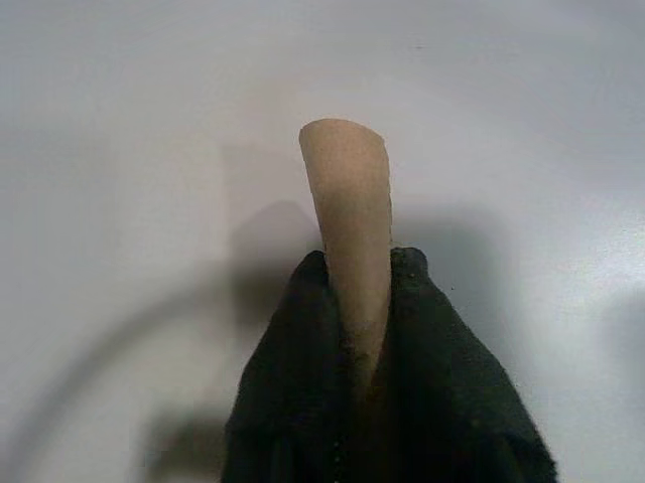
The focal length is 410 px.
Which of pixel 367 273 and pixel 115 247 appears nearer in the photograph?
pixel 367 273

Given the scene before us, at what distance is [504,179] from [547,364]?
0.158ft

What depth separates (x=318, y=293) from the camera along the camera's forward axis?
74 mm

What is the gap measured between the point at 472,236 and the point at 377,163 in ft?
0.122

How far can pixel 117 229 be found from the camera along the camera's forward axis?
11.4 centimetres

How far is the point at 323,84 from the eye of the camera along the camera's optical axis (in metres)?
0.125

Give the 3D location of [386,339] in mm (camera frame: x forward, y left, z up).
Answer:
(76, -11, -18)

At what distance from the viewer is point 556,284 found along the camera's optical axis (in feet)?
0.333

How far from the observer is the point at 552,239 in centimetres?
10.5

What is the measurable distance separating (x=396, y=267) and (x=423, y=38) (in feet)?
0.268

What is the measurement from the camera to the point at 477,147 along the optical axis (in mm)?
113

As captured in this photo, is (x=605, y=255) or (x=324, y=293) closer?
(x=324, y=293)

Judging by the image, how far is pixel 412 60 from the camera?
12.6 cm

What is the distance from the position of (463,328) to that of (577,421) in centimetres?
4.8

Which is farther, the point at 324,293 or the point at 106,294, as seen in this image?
the point at 106,294

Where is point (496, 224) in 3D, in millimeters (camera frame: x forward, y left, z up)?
(106, -45, 4)

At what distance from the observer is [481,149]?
113mm

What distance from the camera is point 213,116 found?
124 mm

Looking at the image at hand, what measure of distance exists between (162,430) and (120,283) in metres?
0.039

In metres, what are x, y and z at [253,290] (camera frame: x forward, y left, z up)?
(0.105, 0.018, -0.013)

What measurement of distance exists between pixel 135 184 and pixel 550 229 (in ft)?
0.378
